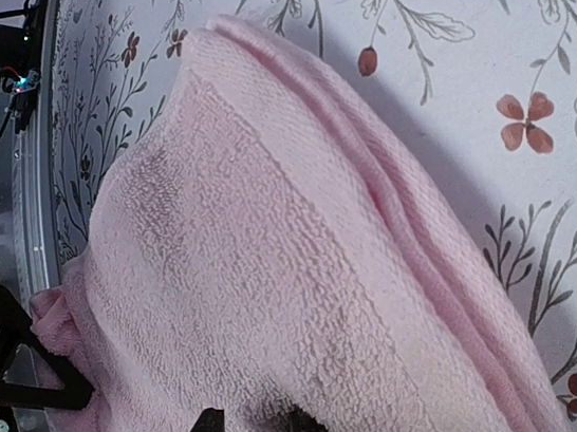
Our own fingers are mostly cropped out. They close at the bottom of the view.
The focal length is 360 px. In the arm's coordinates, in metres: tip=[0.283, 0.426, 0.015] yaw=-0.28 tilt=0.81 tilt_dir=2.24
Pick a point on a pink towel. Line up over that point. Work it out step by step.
Pink towel: pixel (276, 261)
Where the gripper would land: (264, 417)
Error right in the image ≈ 0.007 m
Error up in the image ≈ 0.046 m
Image right, in the arm's axes = (cos(yaw), sin(yaw)) = (cos(-0.28), sin(-0.28)) = (0.961, -0.276)
Image up, in the arm's axes = (-sin(yaw), cos(yaw)) = (0.276, 0.961)
Move = error right · image right + error up · image up = 0.007 · (0.961, -0.276) + 0.046 · (0.276, 0.961) = (0.019, 0.042) m
Target = tip + move = (0.283, 0.426) + (0.019, 0.042) = (0.302, 0.468) m
Length of the move = √(0.019² + 0.042²) = 0.046 m
Lined up to begin with (within 0.02 m)? 0.046 ≥ 0.02, so no
